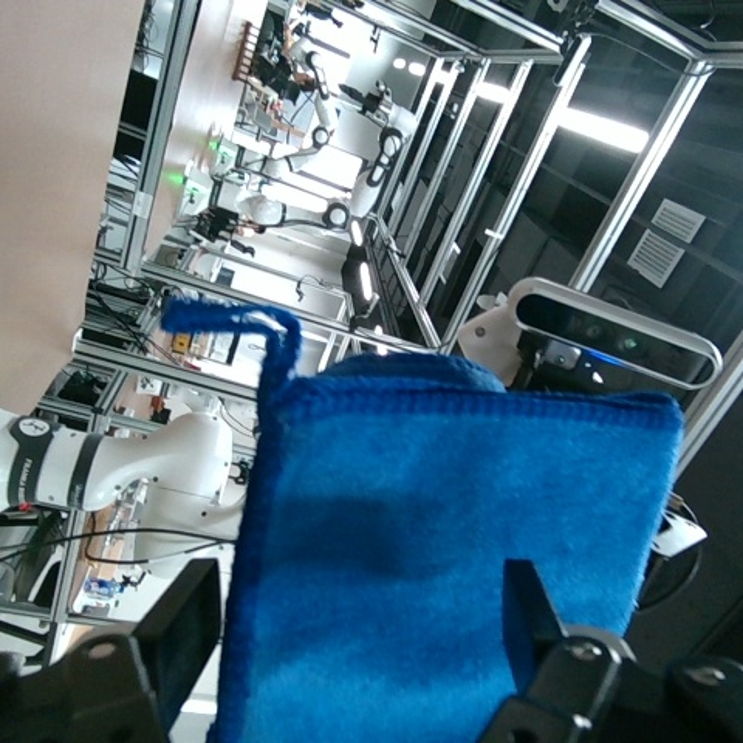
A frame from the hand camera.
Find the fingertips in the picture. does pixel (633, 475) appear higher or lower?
Pixel (633, 475) is higher in the picture.
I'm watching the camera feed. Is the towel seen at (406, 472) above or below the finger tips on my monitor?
The towel seen at (406, 472) appears above the finger tips in the 2D image.
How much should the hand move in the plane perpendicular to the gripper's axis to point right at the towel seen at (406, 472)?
Correction is 0.012 metres to the right and 0.040 metres up.
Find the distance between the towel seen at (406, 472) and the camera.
I'd say 0.147 metres.
